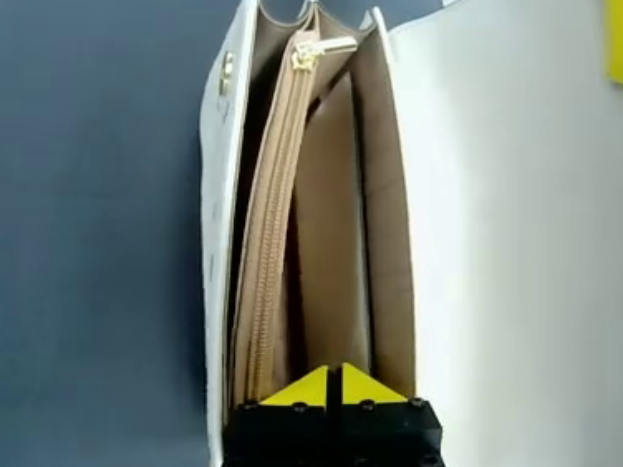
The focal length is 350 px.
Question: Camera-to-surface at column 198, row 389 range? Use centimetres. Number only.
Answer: 18.7

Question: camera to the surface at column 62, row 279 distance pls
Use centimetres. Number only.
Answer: 15.7

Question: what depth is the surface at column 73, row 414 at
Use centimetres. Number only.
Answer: 14.7

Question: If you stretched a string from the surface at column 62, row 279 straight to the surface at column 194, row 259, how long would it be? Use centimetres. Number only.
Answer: 8.1

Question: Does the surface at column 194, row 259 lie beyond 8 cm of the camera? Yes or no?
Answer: Yes.

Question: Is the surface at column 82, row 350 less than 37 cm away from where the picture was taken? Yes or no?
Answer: Yes.

